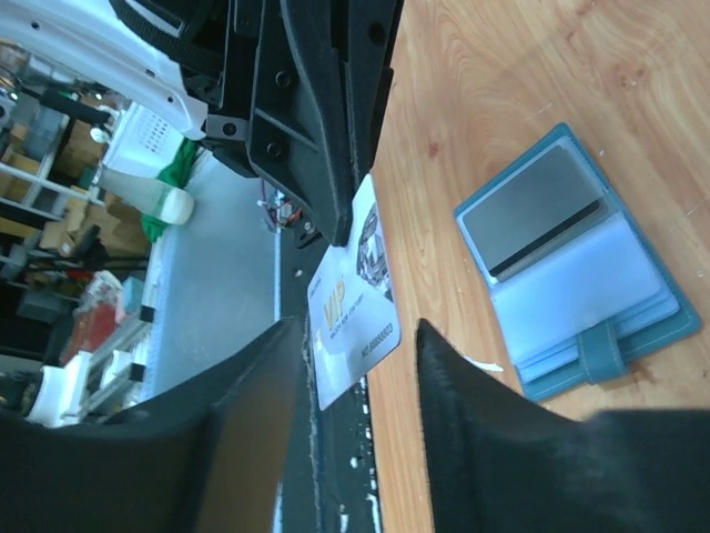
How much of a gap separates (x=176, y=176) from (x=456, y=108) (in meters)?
0.73

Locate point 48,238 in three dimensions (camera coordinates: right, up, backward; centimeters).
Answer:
(-256.3, 23.7, -405.5)

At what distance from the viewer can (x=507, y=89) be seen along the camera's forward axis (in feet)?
1.28

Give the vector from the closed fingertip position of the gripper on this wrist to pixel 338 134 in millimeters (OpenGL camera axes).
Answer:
(-5, 64, -14)

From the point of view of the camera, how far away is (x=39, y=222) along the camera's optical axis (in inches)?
159.80

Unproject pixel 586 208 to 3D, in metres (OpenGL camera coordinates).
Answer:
(0.144, 0.036, -0.291)

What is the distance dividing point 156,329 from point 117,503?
2.757 feet

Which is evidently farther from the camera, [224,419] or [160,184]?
[160,184]

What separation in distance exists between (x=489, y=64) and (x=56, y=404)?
0.99 meters

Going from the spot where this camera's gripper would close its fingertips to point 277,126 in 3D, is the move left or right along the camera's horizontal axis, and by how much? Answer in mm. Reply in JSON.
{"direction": "left", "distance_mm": 30}

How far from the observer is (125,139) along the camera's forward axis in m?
0.97

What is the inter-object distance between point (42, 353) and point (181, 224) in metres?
3.64

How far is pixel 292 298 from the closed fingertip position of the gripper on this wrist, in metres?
0.39

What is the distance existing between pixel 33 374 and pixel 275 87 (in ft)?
3.36

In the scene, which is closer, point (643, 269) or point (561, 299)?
point (643, 269)

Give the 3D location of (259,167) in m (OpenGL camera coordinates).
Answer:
(-0.040, 0.042, -0.202)

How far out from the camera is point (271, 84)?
19.5 centimetres

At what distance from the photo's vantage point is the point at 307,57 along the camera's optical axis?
167 mm

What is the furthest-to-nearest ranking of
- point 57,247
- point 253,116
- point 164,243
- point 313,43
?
point 57,247 > point 164,243 > point 253,116 > point 313,43

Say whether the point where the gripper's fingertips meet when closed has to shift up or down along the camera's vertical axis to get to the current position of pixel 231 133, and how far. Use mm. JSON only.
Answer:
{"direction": "up", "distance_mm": 78}

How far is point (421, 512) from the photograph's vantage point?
1.051ft

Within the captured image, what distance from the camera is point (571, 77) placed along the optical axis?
0.34 meters

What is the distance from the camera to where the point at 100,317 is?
348.2 cm

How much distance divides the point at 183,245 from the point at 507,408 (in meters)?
0.86

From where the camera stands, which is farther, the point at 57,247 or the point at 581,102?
the point at 57,247

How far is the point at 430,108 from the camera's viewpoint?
46.2 cm

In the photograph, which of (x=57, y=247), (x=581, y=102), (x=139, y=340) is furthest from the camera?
(x=57, y=247)
